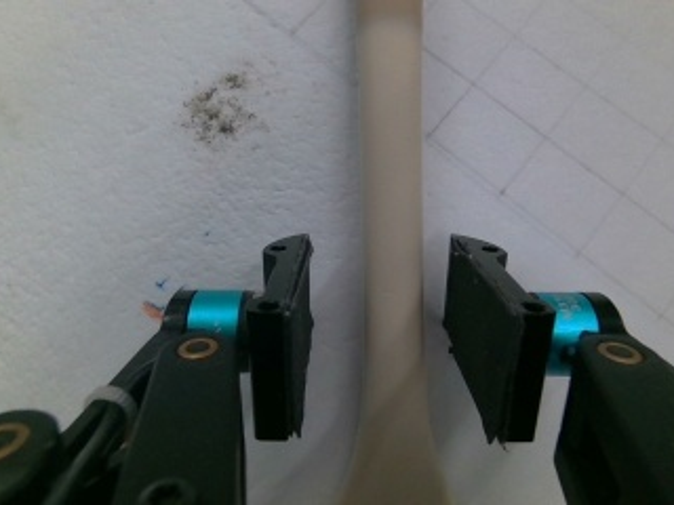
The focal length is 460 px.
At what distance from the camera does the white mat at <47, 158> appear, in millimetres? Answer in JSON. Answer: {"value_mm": 119}
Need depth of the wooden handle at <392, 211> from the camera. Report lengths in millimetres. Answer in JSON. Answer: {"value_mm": 113}
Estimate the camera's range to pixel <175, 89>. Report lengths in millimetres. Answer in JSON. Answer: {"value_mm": 124}
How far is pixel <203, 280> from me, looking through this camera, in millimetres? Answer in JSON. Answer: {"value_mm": 113}
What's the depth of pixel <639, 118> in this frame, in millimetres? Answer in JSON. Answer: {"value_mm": 122}
